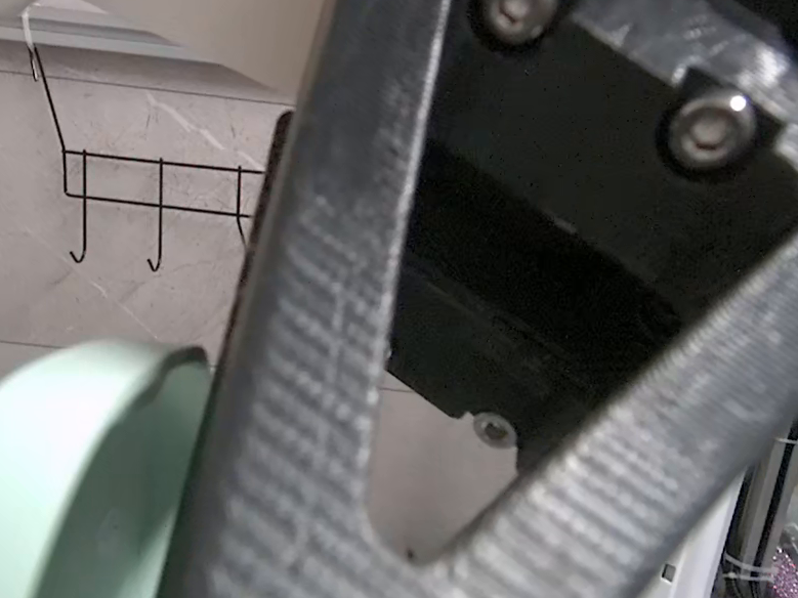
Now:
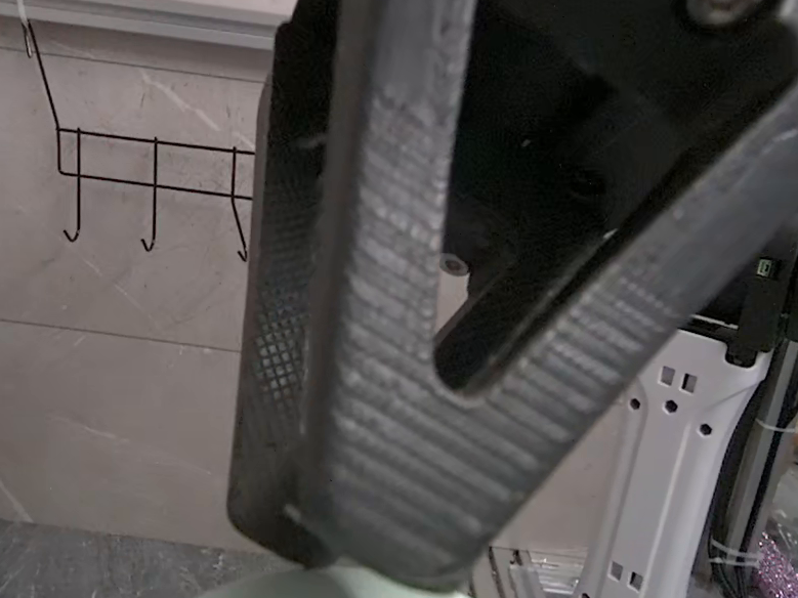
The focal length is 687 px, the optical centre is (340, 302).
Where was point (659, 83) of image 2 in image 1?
moved
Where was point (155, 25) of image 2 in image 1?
[159, 47]
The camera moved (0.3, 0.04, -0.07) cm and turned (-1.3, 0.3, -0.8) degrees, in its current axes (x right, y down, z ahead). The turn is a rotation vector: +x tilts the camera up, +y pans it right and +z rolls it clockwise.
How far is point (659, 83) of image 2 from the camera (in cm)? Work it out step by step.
In image 1: it moved, so can't triangulate
Estimated depth ~ 8.3 cm
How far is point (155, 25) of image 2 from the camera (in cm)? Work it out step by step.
In image 1: (159, 47)
Lens distortion: small, but non-square pixels can throw off triangulation
Estimated depth ~ 60.6 cm
